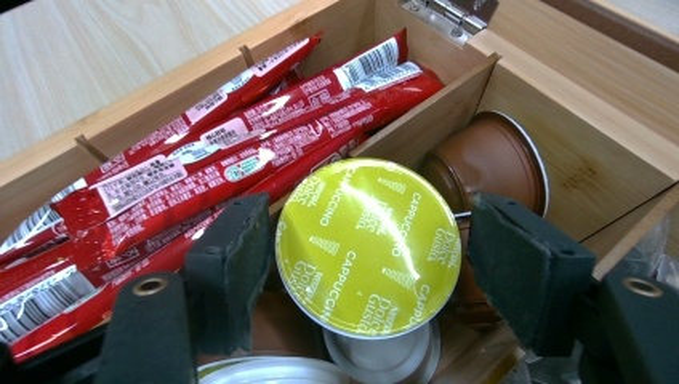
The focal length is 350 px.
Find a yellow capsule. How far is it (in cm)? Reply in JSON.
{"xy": [369, 244], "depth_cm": 9.8}
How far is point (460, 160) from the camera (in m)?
0.13
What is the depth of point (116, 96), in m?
0.24
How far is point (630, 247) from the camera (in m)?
0.09
